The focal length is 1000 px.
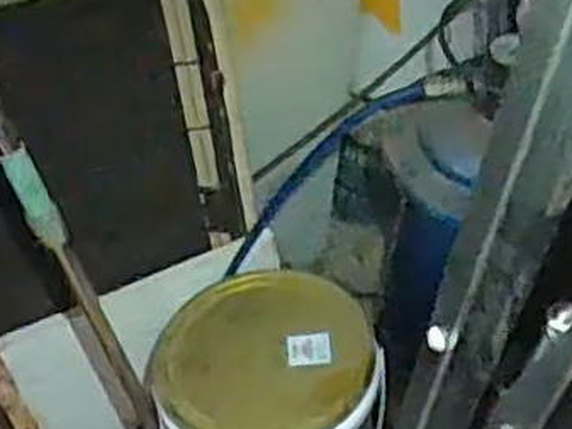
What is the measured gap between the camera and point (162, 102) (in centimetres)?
109.3

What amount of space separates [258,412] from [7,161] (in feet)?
1.332

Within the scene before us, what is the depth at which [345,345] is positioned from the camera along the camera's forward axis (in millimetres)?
1196

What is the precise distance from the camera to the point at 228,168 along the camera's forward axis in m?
1.204

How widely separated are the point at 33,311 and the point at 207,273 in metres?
0.222

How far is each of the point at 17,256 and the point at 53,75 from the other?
225 mm

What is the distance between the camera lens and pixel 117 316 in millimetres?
1232

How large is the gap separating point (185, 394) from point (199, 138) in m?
0.294

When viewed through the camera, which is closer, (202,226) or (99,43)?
(99,43)

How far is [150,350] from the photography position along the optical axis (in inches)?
49.09

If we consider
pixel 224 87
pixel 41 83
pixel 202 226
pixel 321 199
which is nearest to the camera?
pixel 41 83

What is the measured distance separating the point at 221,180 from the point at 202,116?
11.6 centimetres

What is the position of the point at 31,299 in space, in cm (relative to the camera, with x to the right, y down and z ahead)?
(-29.1, 9.7, 114.9)

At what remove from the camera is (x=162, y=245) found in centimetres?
116.6

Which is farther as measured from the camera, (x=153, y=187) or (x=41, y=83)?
(x=153, y=187)

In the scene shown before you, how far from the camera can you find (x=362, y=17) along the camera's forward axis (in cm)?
128.4

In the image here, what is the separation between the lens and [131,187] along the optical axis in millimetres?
1102

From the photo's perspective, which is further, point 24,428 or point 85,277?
point 24,428

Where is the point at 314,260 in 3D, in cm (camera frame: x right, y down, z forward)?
(4.6, 7.2, 156.5)

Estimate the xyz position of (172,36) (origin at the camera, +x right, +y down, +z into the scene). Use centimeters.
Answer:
(-11.7, -18.4, 104.0)

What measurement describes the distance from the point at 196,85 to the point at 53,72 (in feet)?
0.523

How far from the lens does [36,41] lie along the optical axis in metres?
0.979

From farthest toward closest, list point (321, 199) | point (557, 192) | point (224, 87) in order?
point (321, 199) → point (224, 87) → point (557, 192)
